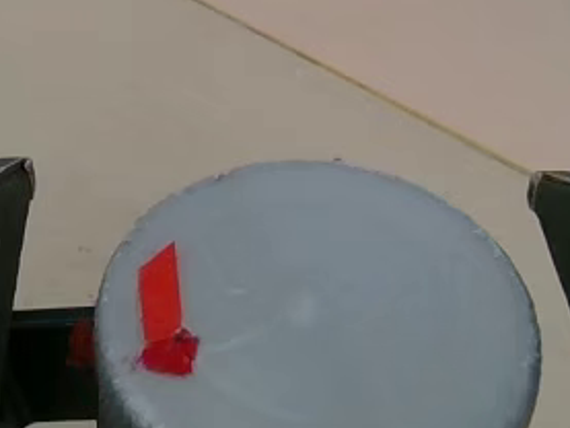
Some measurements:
Seen from the camera, the spot at pixel (270,305) lies at a depth of 0.08 m.
Between the spot at pixel (568,217) and the spot at pixel (420,93), the nearer to the camera turns out to be the spot at pixel (568,217).
The straight-line distance between the spot at pixel (250,365) and the spot at pixel (389,252) is 0.02 m.
From where the picture was taken, the spot at pixel (503,369) is about 0.08 m away.
The segment joining the spot at pixel (198,260) and the spot at pixel (568,217) has a length of 0.04 m.
The spot at pixel (250,365) has a depth from the camera of 0.07 m.
